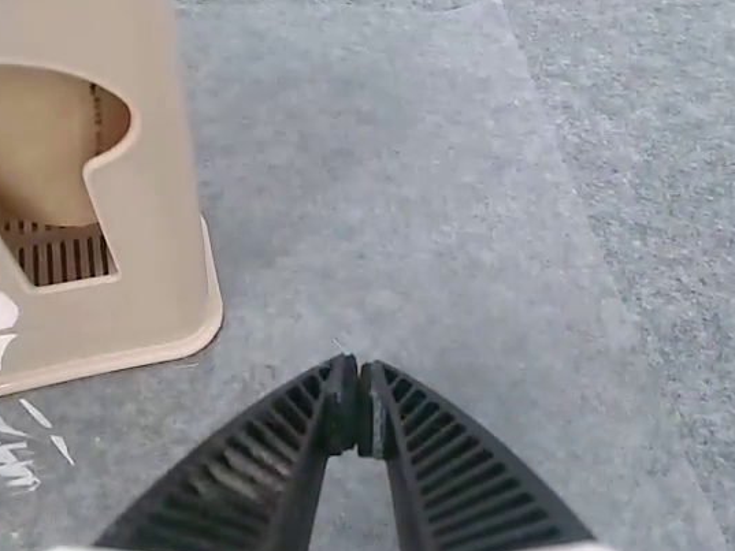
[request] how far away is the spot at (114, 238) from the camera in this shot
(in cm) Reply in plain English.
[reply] Seen from the camera, the spot at (114, 238) lies at a depth of 16.6 cm.
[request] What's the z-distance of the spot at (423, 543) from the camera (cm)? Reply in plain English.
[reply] The depth of the spot at (423, 543) is 8.2 cm.
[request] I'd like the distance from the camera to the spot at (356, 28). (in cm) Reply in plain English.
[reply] The camera depth at the spot at (356, 28) is 34.7 cm.
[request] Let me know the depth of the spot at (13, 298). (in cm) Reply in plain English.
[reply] The depth of the spot at (13, 298) is 17.3 cm.
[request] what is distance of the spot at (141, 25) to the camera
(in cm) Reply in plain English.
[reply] From the look of it, the spot at (141, 25) is 11.5 cm from the camera.
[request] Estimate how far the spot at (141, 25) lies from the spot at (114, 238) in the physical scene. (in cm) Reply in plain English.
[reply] Straight-line distance, the spot at (114, 238) to the spot at (141, 25): 6.7 cm.
